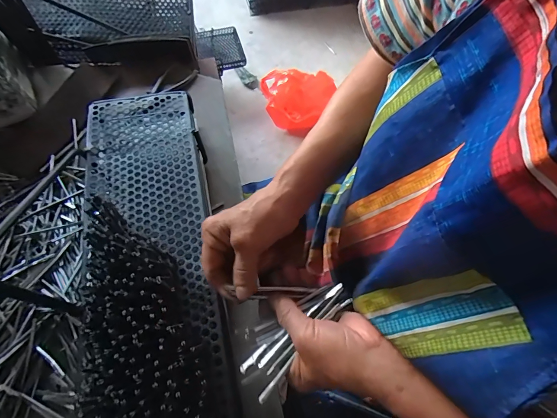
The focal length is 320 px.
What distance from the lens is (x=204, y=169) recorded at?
0.534m

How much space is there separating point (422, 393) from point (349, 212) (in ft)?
0.517

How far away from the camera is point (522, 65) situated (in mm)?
172

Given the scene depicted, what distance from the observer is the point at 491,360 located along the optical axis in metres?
0.191

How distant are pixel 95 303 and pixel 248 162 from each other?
91.8 cm

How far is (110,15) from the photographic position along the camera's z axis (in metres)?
0.673

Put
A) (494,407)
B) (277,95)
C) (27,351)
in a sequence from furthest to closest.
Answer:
(277,95) > (27,351) > (494,407)

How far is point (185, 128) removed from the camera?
466 mm

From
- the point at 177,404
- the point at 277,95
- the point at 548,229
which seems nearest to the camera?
the point at 548,229

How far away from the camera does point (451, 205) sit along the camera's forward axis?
0.575 feet

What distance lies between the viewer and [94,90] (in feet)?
2.004

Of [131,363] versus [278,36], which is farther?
[278,36]

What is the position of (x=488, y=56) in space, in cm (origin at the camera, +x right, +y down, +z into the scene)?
(12.4, -9.0, 18.6)

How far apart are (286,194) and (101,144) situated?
0.996ft

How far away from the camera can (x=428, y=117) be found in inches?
9.01

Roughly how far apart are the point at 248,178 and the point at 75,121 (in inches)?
26.63

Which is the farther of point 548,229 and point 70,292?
point 70,292

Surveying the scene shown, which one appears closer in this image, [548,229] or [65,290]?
[548,229]

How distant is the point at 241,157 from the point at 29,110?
691mm

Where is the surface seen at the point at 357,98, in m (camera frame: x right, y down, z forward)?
(0.084, -0.118, 0.335)

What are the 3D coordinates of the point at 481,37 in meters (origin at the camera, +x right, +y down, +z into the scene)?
(0.121, -0.102, 0.187)

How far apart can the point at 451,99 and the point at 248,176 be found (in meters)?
1.007

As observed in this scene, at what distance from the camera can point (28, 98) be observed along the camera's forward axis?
0.545 metres
